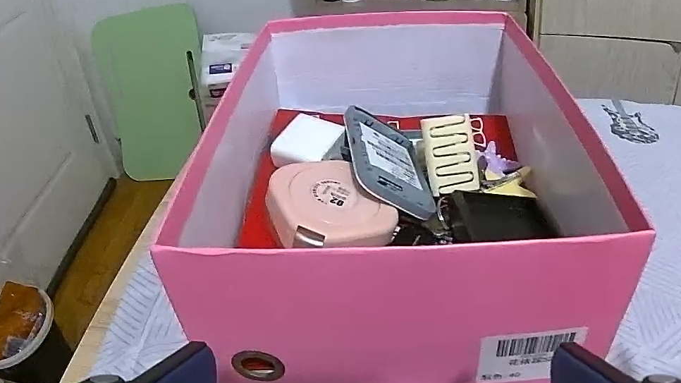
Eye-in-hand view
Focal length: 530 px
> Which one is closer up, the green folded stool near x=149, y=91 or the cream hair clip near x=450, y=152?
The cream hair clip, I think.
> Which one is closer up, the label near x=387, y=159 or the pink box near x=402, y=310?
The pink box, I think.
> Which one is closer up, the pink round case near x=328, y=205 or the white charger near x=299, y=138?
The pink round case, I think.
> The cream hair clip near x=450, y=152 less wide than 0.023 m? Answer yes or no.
no
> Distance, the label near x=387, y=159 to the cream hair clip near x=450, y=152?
It's about 0.044 m.
